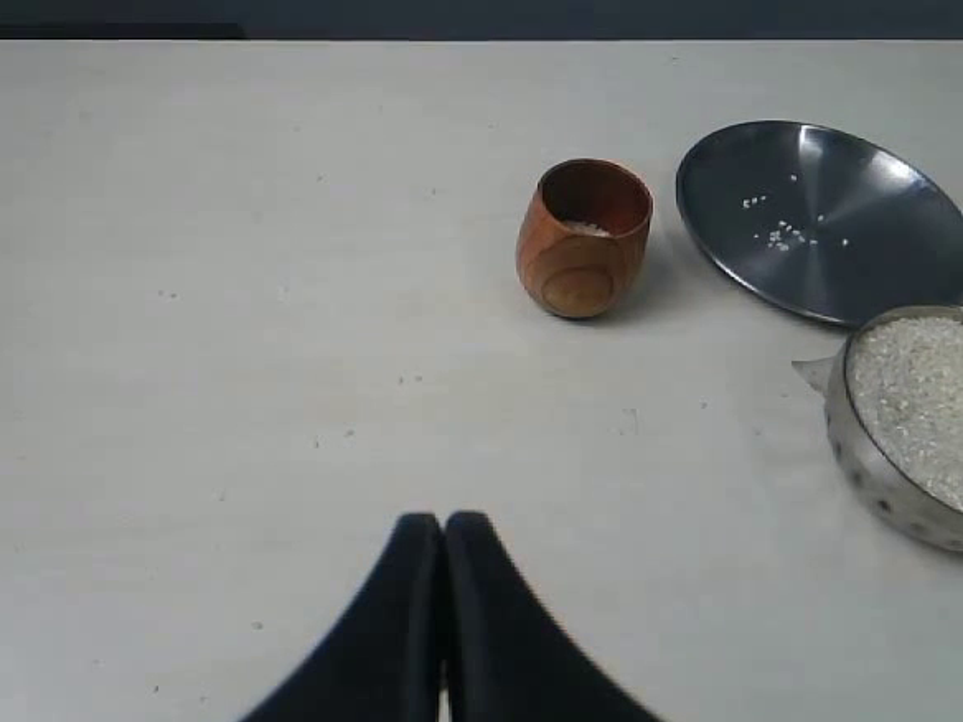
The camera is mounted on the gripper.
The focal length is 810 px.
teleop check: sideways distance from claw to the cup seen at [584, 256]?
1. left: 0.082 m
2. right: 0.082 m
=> 2
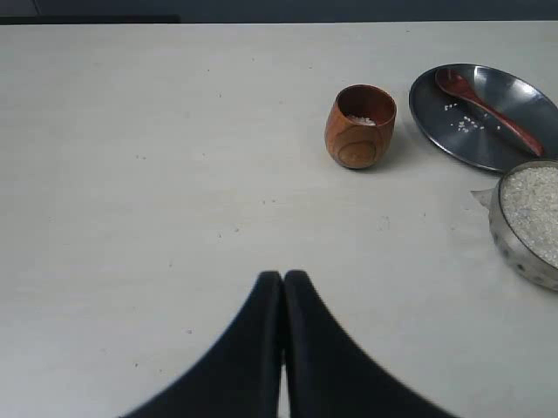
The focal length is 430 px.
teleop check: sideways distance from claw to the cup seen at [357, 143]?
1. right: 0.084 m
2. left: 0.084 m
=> 1
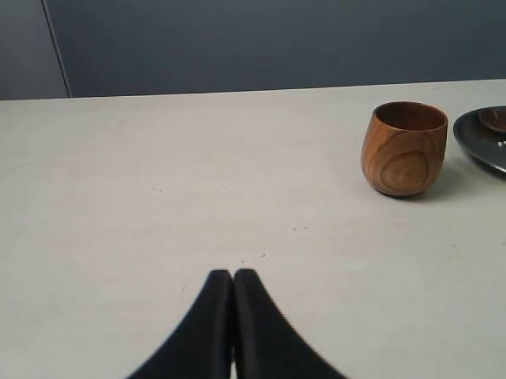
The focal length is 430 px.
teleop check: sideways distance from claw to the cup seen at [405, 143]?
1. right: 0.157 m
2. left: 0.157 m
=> 1
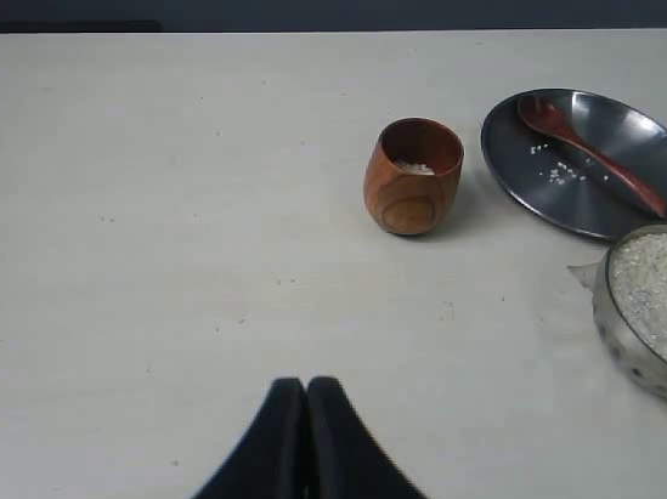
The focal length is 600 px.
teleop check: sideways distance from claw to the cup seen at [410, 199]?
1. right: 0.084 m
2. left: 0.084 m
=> 1
